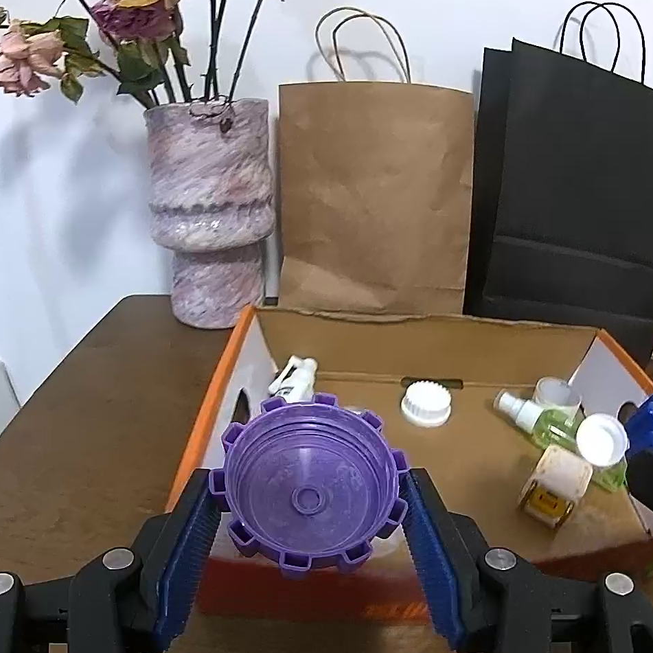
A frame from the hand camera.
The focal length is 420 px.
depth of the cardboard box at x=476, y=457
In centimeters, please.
about 29.1 cm

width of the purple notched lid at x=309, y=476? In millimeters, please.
about 50 mm

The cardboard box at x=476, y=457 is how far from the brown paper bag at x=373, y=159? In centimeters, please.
about 29.2 cm

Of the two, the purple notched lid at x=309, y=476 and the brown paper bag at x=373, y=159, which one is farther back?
the brown paper bag

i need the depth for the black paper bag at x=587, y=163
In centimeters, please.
about 30.4 cm

